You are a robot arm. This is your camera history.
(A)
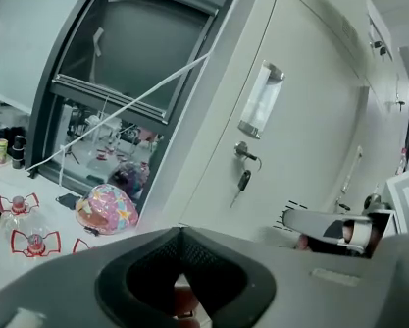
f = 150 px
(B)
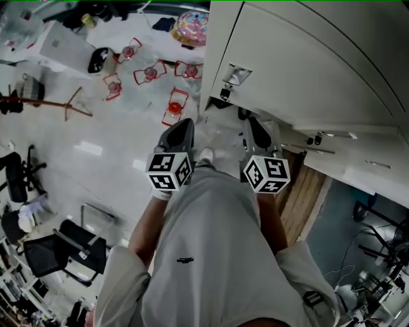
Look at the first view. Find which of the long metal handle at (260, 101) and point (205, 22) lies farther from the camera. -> Of the long metal handle at (260, 101) and point (205, 22), the one sitting further away is point (205, 22).
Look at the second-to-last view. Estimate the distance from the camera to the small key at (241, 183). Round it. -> The small key at (241, 183) has a depth from the camera of 7 in.
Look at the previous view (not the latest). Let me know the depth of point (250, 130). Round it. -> Seen from the camera, point (250, 130) lies at a depth of 8 in.
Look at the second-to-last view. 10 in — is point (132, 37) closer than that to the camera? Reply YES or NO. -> NO
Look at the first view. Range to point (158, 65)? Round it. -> The distance from the camera to point (158, 65) comes out to 32 in.
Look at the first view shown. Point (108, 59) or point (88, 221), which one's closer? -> In the depth comparison of point (88, 221) and point (108, 59), the closer one is point (88, 221).
